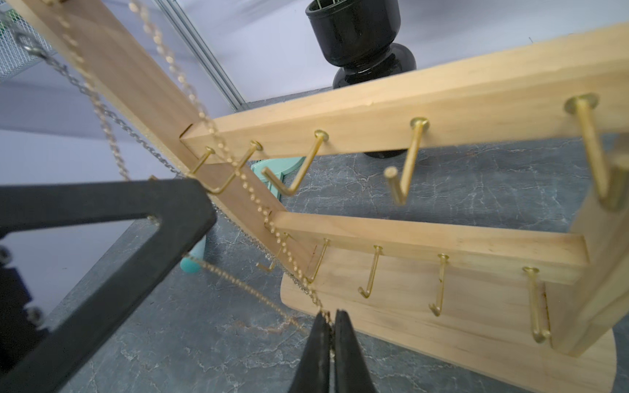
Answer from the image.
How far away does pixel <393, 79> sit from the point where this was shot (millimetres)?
84 mm

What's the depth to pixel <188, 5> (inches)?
24.5 in

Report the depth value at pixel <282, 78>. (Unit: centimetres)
63.6 cm

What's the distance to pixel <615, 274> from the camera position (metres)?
0.080 m

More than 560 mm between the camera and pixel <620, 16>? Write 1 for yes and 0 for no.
0

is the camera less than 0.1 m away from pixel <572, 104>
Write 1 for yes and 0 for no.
1

